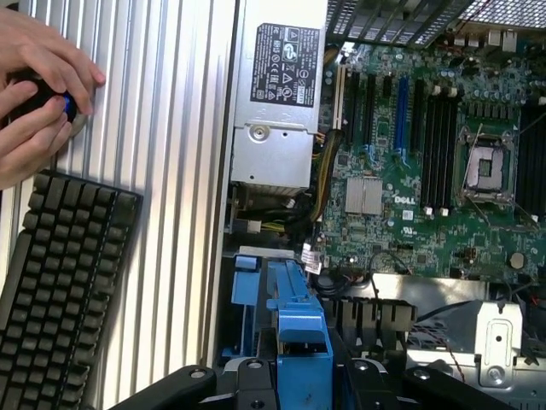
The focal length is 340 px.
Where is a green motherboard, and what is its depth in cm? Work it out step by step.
Position in the image: (473, 237)
Edges: (430, 276), (449, 49)
Apparent size = √((449 − 430)² + (276 − 49)²) = 228 px
True size ≈ 28.1 cm
Distance = focal length × true size ÷ apparent size = 340 × 28.1 ÷ 228 = 41.9 cm
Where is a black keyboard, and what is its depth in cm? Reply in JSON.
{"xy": [72, 243], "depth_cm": 38.2}
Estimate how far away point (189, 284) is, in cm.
42.6
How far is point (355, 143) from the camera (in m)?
0.411
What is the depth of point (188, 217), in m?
0.427
